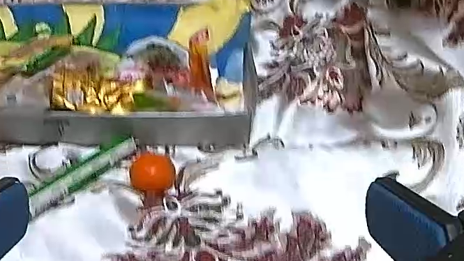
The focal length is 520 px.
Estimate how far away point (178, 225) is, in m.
0.33
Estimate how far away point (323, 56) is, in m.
0.50
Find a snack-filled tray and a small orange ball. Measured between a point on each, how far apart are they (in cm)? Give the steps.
Snack-filled tray: pixel (34, 74), depth ≈ 45.8 cm
Small orange ball: pixel (150, 172), depth ≈ 37.3 cm
Offset across the image ≈ 13.2 cm
Depth offset = 45.8 - 37.3 = 8.5 cm
Straight-line distance = √(offset across the image² + depth offset²) = √(13.2² + 8.5²) = 15.7 cm
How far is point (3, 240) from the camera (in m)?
0.11
